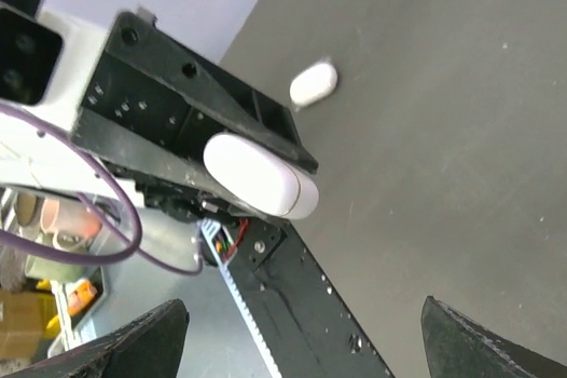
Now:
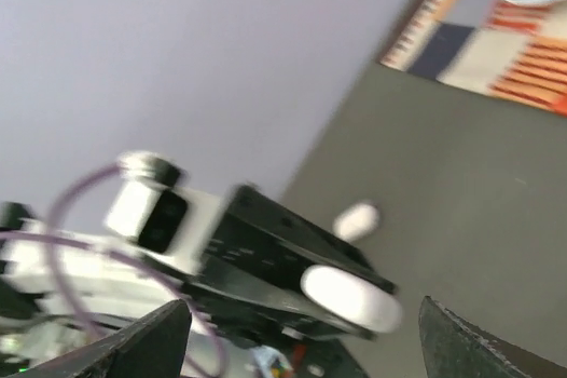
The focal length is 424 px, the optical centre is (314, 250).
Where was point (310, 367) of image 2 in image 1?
[256, 244]
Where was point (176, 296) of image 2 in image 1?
[86, 163]
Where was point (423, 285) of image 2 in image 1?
[377, 162]
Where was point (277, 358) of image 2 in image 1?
[223, 231]
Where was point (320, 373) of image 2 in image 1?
[261, 249]
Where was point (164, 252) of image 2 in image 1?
[35, 102]
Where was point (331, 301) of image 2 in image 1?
[241, 184]
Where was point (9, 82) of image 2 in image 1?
out of view
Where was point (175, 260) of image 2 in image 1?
[52, 119]
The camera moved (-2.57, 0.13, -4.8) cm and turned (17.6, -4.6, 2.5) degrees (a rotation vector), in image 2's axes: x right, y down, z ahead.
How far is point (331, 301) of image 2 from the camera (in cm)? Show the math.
Match in image 1: (241, 184)
Lens distortion: small
Without the rotation = (241, 184) rotated by (-17.6, 4.6, -2.5) degrees = (276, 318)
Shift in x = 276 - 331 = -55 px
Pixels from centre = 276 - 314 = -38 px
Depth = (focal length * move right - pixels from centre * move ahead) / shift = (424 * (-2.57) - (-38) * (-4.8)) / (-55) = (-1089.68 - 182.4) / (-55) = -1272.08 / (-55) = 23.1 cm
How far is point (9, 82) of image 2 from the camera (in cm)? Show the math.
Match in image 1: out of view, so can't triangulate
Depth ~ 57.9 cm
